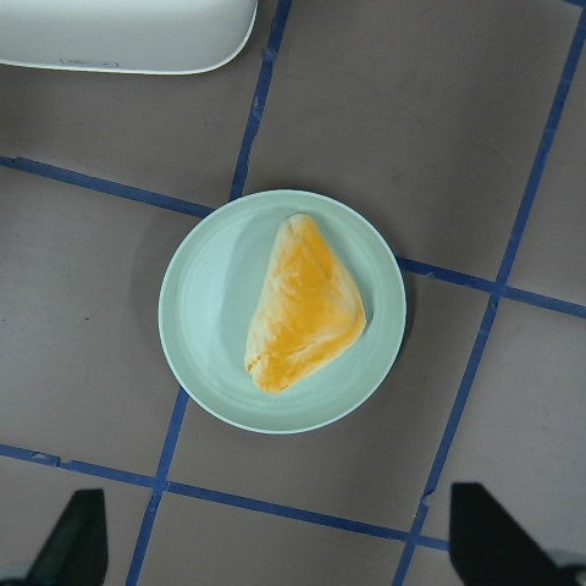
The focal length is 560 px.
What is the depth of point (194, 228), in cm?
43.8
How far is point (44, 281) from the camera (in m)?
0.463
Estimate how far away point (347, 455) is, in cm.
50.1
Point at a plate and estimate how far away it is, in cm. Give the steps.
Location: (214, 275)
Opposite edges: (159, 311), (404, 311)
Size in the image = 404 - 159 = 245 px
Physical size ≈ 20.1 cm
Depth = focal length * physical size / size in the image = 560 * 20.1 / 245 = 45.9 cm
